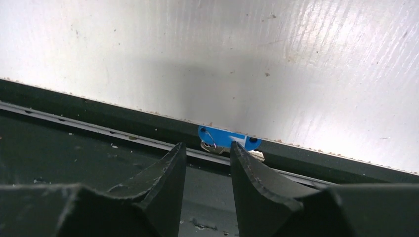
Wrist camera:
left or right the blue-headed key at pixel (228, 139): right
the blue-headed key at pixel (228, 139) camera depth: 6 in
